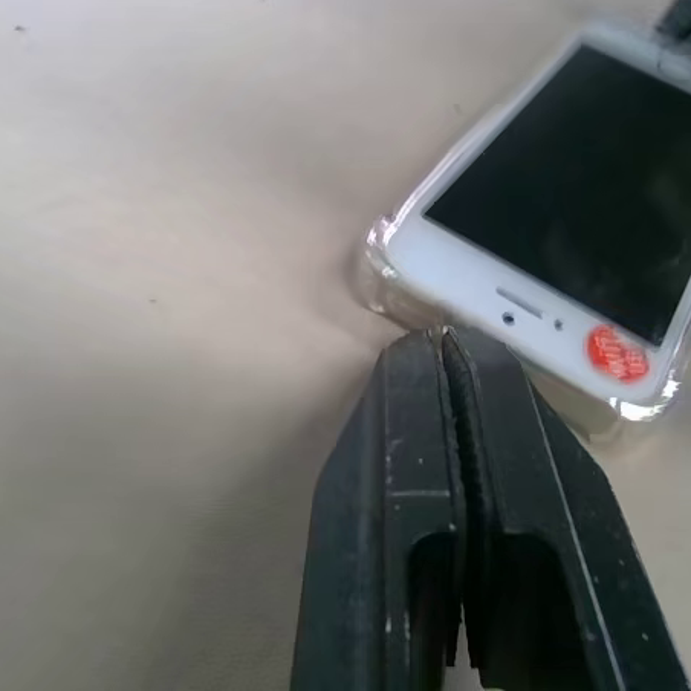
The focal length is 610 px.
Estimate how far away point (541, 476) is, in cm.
6.1
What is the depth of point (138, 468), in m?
0.087
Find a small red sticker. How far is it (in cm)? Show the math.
Position in the image: (615, 355)
Edges: (589, 337), (644, 375)
Apparent size = √((644 - 589)² + (375 - 337)²) = 67 px
True size ≈ 1.1 cm
Depth = focal length × true size / apparent size = 610 × 1.1 / 67 = 10.0 cm
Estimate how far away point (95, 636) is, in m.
0.074
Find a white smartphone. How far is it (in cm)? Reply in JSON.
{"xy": [570, 228], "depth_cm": 12.1}
